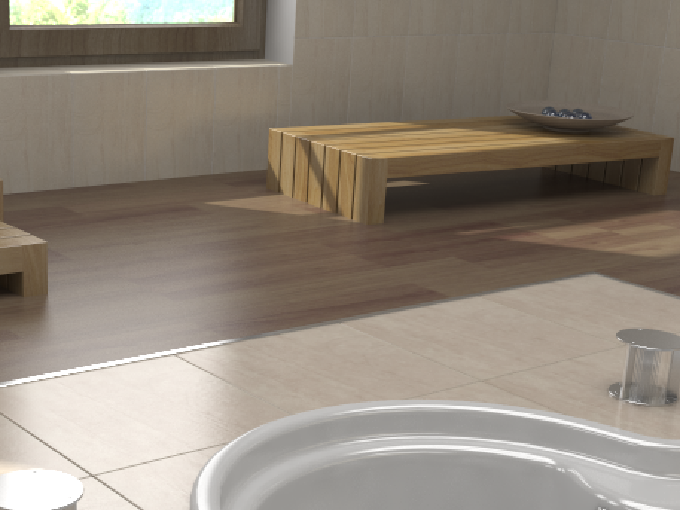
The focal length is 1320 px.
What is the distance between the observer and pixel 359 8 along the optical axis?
212 inches

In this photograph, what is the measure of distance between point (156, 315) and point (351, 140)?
1595 mm

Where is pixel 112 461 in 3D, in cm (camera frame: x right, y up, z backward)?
(-42, -38, -238)

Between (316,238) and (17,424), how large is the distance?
1.77 meters

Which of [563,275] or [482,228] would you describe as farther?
[482,228]

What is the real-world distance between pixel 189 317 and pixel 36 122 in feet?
5.10

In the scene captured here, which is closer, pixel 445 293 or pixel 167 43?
pixel 445 293

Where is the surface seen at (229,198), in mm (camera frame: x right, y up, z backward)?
(-389, 198, -4675)

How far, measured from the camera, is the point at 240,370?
2916 mm

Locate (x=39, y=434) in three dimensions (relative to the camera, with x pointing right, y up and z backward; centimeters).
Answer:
(-58, -34, -248)

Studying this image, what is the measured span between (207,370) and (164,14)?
2.43m

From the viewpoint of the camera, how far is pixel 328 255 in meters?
3.98

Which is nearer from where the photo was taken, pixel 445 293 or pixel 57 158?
pixel 445 293

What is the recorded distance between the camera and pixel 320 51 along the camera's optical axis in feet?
17.4

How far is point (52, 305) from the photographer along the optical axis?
3.30 m

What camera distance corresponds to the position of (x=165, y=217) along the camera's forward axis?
432 centimetres

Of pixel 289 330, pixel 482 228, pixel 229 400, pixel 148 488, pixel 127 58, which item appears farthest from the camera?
pixel 127 58

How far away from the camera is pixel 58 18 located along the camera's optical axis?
4.72 metres

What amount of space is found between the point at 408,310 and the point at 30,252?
0.99 meters

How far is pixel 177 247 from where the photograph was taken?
3.95 meters

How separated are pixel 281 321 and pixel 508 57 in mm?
3038

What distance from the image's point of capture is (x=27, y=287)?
335cm

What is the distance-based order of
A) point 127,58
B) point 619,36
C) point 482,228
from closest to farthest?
point 482,228 → point 127,58 → point 619,36
